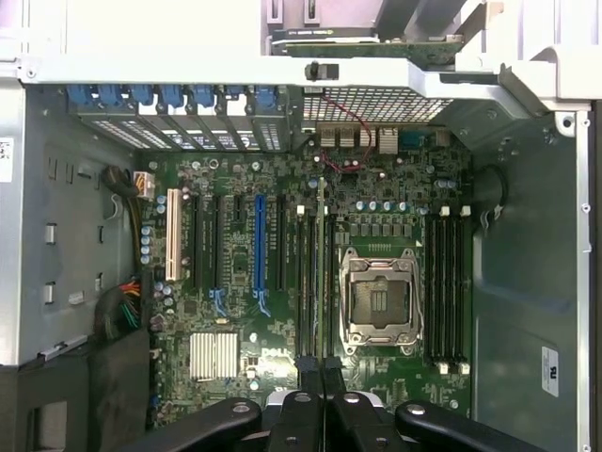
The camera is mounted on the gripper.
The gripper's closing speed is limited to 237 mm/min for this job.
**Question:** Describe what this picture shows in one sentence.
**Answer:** A black gripper reaches into an open computer case, where a green circuit board with expansion slots, memory slots and a processor socket is mounted.

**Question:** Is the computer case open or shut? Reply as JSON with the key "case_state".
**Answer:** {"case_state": "open"}

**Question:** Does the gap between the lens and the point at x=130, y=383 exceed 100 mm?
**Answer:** yes

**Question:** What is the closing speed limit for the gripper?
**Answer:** 237 mm/min

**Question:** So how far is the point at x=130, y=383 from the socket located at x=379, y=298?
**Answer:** 229 mm

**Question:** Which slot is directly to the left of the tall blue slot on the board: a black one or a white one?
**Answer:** A black one

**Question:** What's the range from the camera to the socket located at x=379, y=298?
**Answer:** 356 mm

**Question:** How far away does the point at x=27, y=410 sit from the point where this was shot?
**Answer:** 215 mm

